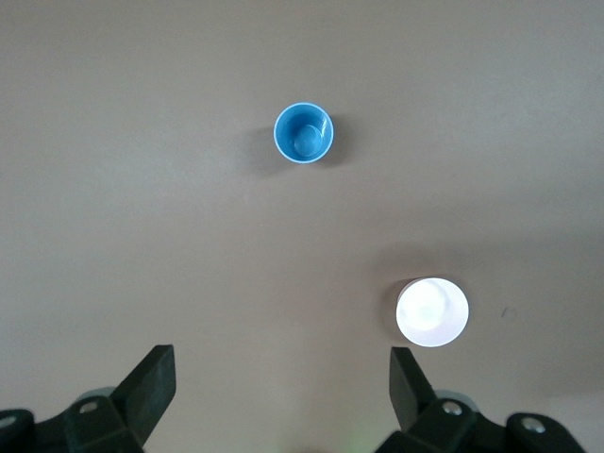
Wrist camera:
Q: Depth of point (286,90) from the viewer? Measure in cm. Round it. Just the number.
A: 60
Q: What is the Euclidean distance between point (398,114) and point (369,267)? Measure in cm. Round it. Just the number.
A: 26
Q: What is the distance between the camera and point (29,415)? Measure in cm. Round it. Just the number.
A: 10
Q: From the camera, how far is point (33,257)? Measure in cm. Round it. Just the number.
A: 65
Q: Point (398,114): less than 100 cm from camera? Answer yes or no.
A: Yes
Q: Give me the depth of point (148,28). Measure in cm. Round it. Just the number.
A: 59
